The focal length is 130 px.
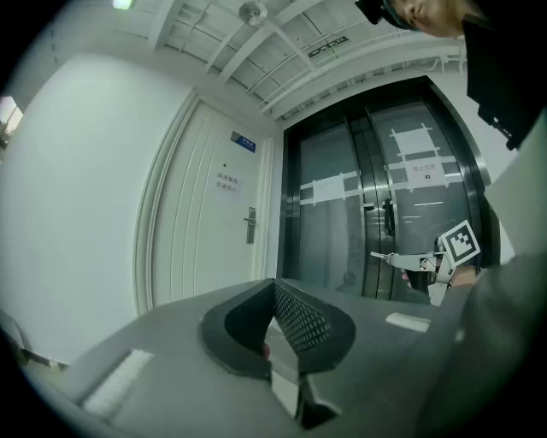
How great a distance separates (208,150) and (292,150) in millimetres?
1074

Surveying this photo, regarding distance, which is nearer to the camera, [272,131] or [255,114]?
[255,114]

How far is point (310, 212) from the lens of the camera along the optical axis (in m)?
1.30

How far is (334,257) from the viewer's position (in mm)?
1037

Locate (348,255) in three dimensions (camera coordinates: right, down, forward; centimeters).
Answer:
(61.8, 33.3, 95.8)

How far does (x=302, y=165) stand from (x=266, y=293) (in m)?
1.60

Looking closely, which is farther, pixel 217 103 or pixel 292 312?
pixel 217 103

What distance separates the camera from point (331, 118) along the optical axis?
126.6 centimetres

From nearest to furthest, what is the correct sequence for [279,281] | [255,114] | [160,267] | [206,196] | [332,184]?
[279,281] < [160,267] < [206,196] < [332,184] < [255,114]

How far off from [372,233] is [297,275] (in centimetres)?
82.2

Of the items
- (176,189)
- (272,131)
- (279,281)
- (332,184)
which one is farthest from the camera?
(272,131)

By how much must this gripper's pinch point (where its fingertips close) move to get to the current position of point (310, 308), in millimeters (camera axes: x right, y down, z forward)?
(13, 0, -47)

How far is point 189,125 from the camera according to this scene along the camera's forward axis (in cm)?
79.6

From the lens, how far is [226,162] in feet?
3.39

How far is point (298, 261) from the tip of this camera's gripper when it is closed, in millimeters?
1277

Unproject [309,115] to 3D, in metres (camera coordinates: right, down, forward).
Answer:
(0.465, -1.307, 1.391)

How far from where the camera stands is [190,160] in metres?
0.82

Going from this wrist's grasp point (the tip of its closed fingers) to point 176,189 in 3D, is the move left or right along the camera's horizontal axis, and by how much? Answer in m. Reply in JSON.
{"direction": "left", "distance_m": 0.677}

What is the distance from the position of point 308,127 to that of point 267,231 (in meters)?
1.45

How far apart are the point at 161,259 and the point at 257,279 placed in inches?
31.29

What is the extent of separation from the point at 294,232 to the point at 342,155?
95.3cm

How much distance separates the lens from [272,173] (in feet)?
4.48

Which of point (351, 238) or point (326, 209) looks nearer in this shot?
point (351, 238)

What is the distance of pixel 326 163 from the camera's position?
125.5 cm

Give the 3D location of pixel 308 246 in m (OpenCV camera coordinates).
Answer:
(0.343, 0.317, 1.250)

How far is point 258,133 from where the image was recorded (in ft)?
4.28

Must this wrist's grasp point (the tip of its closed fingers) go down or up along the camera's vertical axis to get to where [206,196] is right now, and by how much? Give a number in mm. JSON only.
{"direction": "up", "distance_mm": 198}
